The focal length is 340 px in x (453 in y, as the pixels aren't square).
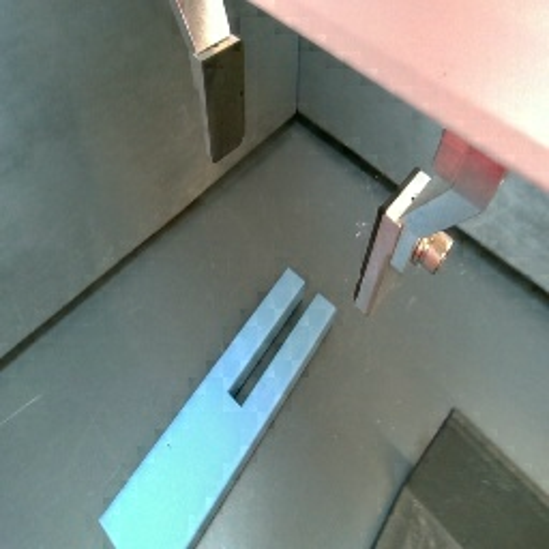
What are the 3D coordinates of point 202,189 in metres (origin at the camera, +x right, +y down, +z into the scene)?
(-0.053, -0.053, 0.271)

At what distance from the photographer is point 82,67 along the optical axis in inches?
8.69

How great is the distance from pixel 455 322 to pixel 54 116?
0.285 meters

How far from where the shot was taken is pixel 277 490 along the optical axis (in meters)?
0.181

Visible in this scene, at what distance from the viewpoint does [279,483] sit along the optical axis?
0.182 m

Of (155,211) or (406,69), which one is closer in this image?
(406,69)

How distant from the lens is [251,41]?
0.946 feet

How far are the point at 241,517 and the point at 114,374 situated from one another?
10.2 centimetres

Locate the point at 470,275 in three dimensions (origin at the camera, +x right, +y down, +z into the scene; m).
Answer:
(0.150, -0.001, 0.247)

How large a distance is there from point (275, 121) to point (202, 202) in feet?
0.300

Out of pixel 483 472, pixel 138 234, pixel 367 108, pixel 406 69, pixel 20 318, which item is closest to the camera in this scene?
pixel 406 69

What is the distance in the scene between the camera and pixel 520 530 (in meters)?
0.151

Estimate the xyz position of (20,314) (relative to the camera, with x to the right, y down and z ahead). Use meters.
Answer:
(-0.156, 0.018, 0.209)

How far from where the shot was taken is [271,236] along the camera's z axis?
26.1 centimetres

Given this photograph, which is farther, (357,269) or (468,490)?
(357,269)

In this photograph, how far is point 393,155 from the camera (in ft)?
0.910

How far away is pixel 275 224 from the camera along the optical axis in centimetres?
26.7

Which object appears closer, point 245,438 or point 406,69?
point 406,69

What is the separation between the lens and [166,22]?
0.815ft

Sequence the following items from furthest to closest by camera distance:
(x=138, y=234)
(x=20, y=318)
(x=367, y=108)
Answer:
(x=367, y=108) → (x=138, y=234) → (x=20, y=318)

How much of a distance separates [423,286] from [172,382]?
0.592ft

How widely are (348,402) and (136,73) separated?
22.2 centimetres

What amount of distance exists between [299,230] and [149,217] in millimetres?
114
